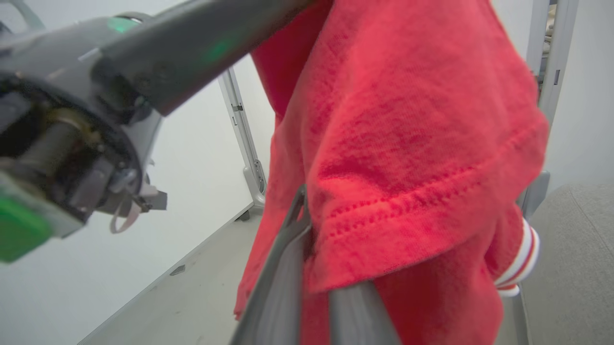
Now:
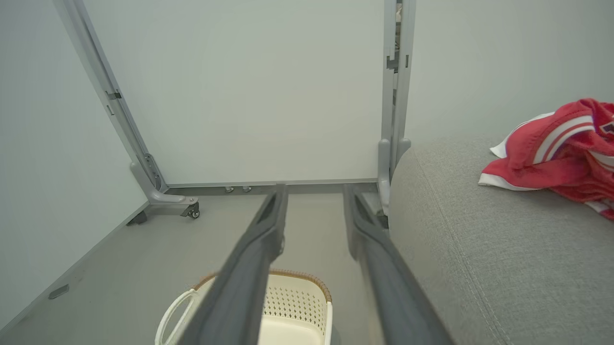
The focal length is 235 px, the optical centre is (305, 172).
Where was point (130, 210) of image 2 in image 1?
[239, 208]
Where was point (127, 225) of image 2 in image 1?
[235, 221]
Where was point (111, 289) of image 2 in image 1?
[218, 277]
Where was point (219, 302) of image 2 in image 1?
on the gripper
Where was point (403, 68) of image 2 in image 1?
[551, 85]
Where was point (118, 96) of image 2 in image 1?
[240, 108]
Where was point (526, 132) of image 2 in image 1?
out of view
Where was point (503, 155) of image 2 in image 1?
out of view
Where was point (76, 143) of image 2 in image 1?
[208, 147]
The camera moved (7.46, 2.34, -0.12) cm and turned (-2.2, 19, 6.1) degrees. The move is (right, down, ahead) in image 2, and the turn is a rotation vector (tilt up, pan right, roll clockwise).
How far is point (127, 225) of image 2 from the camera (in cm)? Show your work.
Same point in image 1: (235, 221)
Lens distortion: small
Without the rotation = (235, 221) rotated by (2.2, -19, -6.1) degrees = (145, 232)
Disparity in x = 145 - 127 = 18 px
Pixels from centre = 145 - 305 = -160 px
Depth = (focal length × move right - pixels from centre × move ahead) / disparity = (235 × 7.46 - (-160) × (-0.12)) / 18 = (1753.1 - 19.2) / 18 = 1733.9 / 18 = 96.3 cm
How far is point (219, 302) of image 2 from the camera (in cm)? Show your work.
Same point in image 1: it moves with the camera, so can't triangulate
Estimated depth ≈ 6.2 cm
